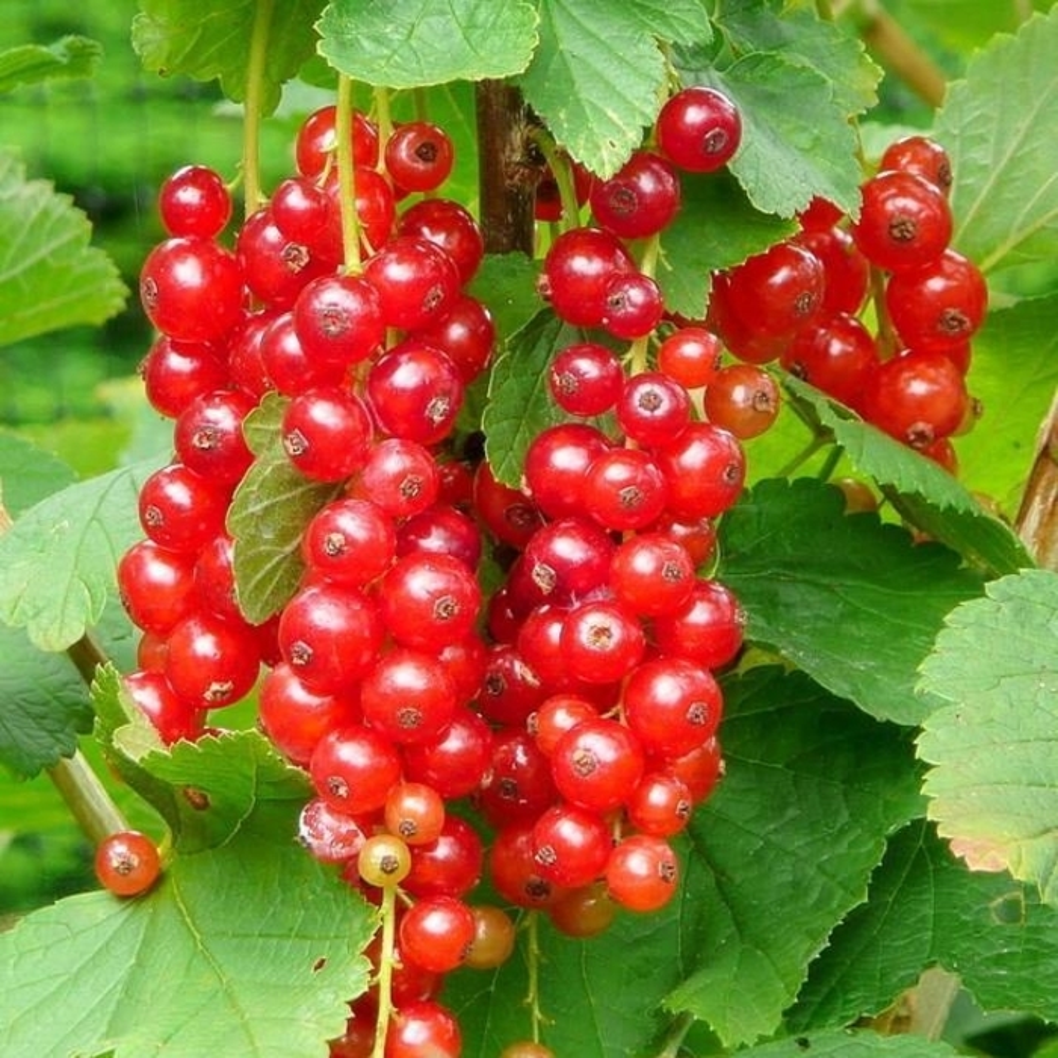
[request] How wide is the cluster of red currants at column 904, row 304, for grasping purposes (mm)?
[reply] 31 mm
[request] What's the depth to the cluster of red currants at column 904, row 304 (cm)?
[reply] 34.7 cm
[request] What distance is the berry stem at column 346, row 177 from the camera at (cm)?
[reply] 29.6 cm
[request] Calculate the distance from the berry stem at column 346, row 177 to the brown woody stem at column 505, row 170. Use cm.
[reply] 3.5 cm
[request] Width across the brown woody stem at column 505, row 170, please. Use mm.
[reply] 6 mm
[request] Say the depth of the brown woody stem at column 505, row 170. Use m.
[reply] 0.326 m
